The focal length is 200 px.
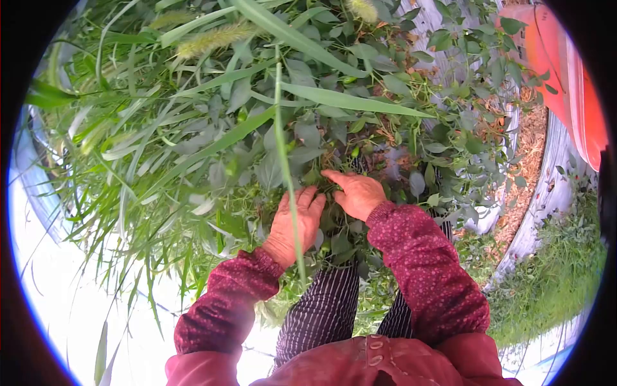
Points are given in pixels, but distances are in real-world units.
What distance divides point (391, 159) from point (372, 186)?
0.33 meters

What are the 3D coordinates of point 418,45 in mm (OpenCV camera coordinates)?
(254, -352, 316)

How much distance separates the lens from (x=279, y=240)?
306 mm

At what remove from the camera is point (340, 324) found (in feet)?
1.17

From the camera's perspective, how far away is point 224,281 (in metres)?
0.28

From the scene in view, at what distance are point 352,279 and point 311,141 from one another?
30.2 cm

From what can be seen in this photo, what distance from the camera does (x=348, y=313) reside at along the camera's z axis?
0.38m

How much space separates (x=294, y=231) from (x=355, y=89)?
0.27 meters

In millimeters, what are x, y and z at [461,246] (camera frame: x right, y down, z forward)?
(770, 267, 778)

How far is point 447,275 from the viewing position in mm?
200

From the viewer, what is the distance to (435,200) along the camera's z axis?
1.225 feet

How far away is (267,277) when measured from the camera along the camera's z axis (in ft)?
0.90

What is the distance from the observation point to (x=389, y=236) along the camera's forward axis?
0.890 feet

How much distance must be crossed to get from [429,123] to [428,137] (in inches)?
1.46

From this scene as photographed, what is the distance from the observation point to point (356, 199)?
324 millimetres

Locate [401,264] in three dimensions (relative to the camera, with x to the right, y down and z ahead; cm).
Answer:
(12.9, 10.0, 25.1)
